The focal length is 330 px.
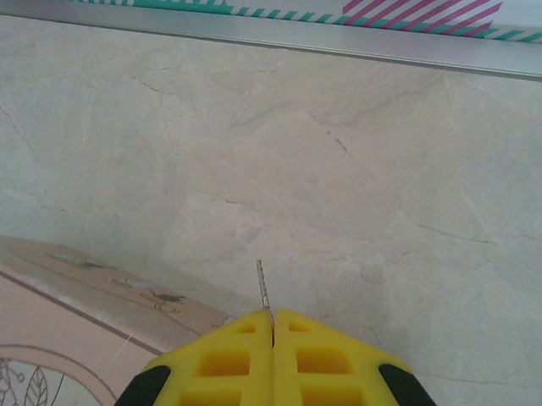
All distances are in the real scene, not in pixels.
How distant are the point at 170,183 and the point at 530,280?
0.20 m

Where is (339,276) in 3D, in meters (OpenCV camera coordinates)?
(0.037, 0.037, 0.172)

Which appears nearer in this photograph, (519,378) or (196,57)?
(519,378)

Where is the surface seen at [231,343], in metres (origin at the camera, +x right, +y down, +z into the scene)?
(-0.008, 0.031, 0.073)

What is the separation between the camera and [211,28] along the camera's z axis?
23.9 cm

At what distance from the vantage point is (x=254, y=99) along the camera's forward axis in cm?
21.0

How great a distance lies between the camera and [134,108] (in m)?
0.23

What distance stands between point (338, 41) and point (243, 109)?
2.94 inches

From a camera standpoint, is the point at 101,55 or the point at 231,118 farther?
the point at 101,55

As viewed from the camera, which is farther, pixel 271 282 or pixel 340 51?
pixel 340 51

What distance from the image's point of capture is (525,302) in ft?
0.49

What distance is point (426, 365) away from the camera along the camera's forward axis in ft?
0.50

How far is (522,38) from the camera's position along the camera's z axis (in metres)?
0.19

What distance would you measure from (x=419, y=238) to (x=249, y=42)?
165 millimetres

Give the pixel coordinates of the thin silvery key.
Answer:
(262, 289)

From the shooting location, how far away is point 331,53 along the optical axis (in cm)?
20.6

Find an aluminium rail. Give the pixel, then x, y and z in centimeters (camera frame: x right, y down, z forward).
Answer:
[279,34], at (0.9, -11.5, 22.3)

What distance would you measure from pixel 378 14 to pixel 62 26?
9.79 inches

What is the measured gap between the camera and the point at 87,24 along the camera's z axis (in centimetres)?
27.3
